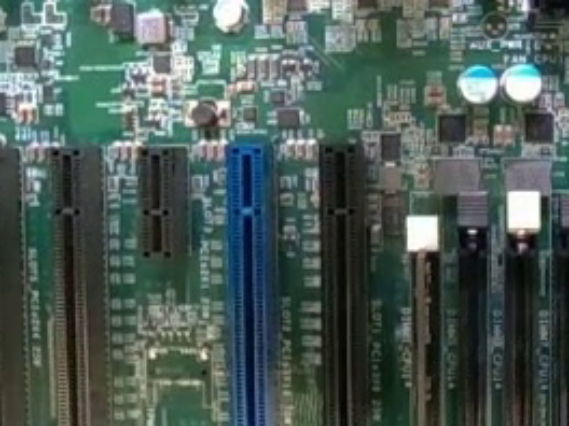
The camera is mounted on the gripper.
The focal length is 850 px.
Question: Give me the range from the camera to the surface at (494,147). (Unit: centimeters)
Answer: 18.4 centimeters.

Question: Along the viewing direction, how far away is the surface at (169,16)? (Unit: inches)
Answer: 7.7 inches.

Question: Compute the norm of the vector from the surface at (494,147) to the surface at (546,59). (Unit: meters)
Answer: 0.022 meters.

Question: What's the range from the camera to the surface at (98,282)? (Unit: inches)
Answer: 8.0 inches.

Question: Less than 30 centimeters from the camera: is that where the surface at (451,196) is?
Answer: Yes.

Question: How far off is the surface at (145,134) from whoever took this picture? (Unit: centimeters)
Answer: 20.0 centimeters.

